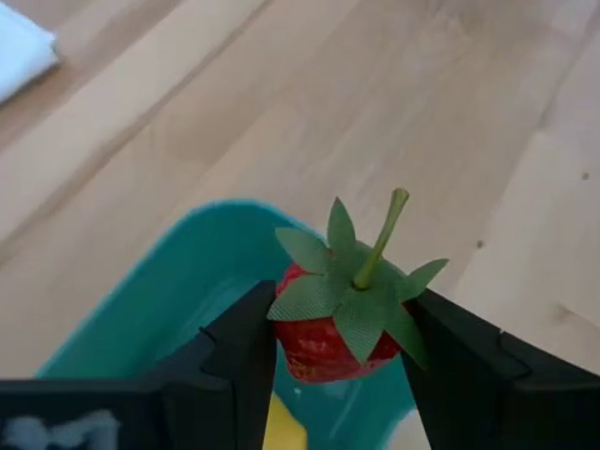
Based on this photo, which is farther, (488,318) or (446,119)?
(446,119)

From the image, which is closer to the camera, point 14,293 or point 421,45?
point 14,293

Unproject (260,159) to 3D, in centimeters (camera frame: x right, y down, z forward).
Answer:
(-2.2, -3.6, 22.3)

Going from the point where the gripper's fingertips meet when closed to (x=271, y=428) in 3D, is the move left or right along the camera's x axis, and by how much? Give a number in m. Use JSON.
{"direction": "left", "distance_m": 0.019}

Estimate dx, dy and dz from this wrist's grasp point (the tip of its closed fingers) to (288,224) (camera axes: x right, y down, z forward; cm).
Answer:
(-1.4, -1.9, 3.9)

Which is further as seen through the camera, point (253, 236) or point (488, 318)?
point (488, 318)

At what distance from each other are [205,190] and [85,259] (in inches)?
2.63

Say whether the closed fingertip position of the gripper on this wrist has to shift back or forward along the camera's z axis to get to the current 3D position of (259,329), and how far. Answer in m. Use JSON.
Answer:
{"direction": "back", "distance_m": 0.033}

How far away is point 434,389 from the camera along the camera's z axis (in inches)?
3.16

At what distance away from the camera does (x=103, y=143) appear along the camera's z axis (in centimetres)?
21.9

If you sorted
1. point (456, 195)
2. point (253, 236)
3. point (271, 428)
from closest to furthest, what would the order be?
point (271, 428)
point (253, 236)
point (456, 195)

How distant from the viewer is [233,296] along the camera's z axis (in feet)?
0.61

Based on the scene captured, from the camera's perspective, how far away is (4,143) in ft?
0.70

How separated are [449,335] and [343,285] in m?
0.02

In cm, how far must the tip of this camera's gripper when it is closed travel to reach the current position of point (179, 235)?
6.2

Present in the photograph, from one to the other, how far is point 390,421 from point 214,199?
0.433 ft

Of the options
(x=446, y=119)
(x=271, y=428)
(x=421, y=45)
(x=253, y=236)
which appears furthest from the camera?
(x=421, y=45)

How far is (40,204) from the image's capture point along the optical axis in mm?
202

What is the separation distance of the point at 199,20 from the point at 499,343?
0.864ft

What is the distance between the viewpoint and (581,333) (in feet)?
0.65

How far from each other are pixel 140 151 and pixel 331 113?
0.11 m

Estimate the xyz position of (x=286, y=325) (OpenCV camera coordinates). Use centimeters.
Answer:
(-0.3, 2.1, 8.6)

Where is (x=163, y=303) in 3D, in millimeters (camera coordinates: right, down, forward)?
(-53, 30, 155)

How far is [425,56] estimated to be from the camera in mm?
264

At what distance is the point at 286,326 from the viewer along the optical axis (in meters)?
0.09

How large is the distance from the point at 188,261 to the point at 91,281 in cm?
6.9

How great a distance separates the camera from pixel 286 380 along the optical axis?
174 mm
